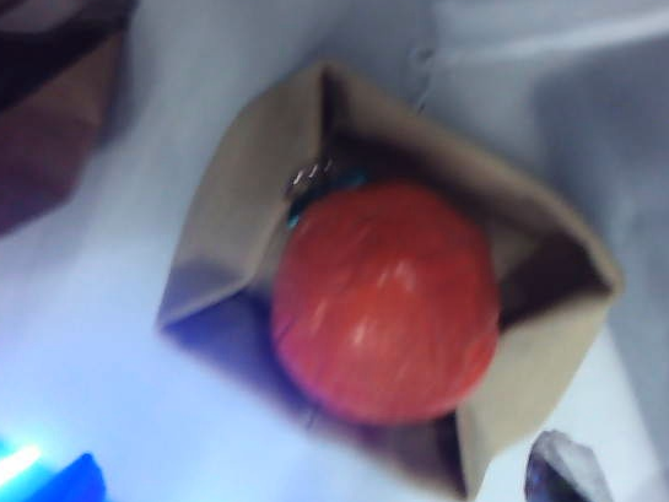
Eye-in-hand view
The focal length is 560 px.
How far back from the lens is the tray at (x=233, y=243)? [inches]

Depth: 8.4 inches.

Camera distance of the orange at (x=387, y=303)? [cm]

Depth: 15.7 centimeters.

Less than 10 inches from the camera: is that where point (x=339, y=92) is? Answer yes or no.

Yes.

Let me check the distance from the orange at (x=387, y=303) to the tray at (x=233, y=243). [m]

roughly 0.079 meters

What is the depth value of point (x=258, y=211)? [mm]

Looks like 207 millimeters.

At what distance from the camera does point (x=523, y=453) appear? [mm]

Looks like 223 millimeters.

